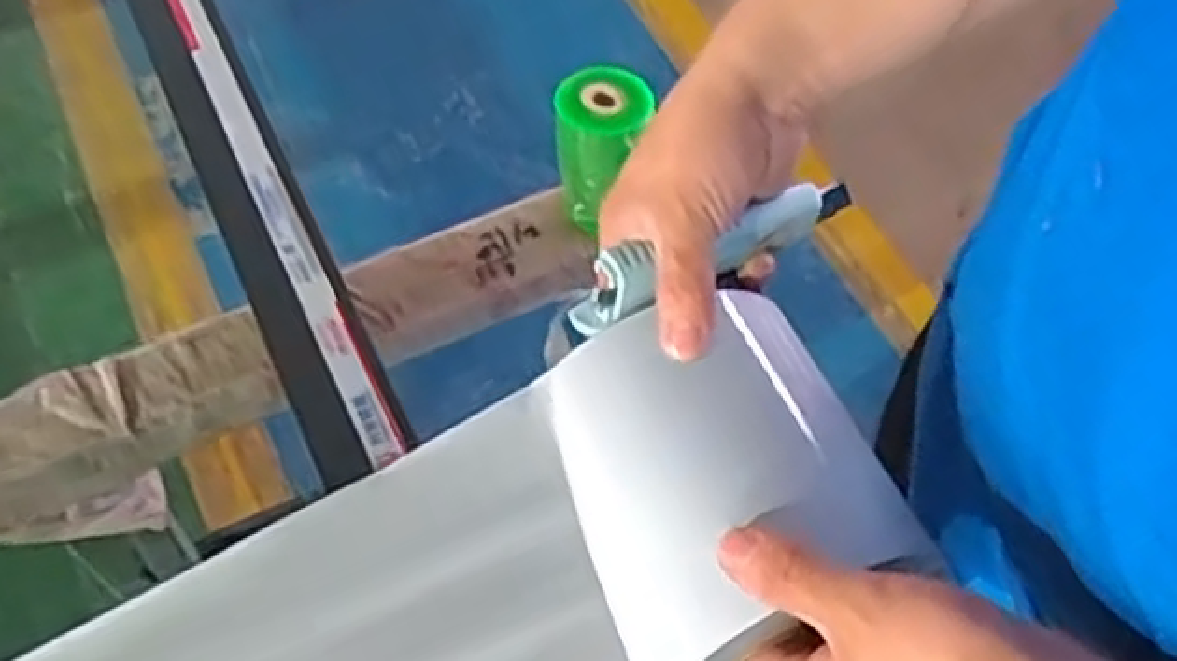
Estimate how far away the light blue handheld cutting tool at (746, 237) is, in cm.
53.7
